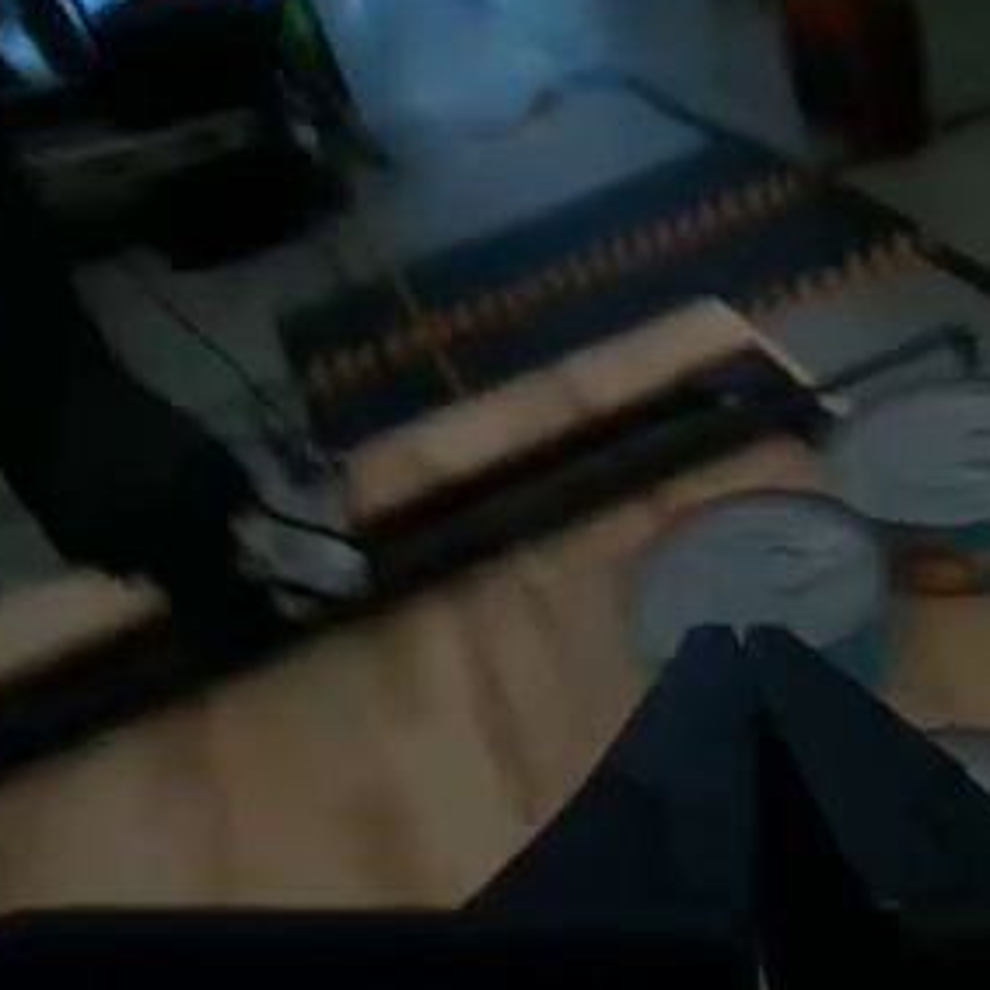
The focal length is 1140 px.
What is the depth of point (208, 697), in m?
0.658
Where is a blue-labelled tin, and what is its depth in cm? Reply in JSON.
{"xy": [771, 557], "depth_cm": 38.0}
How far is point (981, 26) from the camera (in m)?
3.606
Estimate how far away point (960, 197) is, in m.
2.794
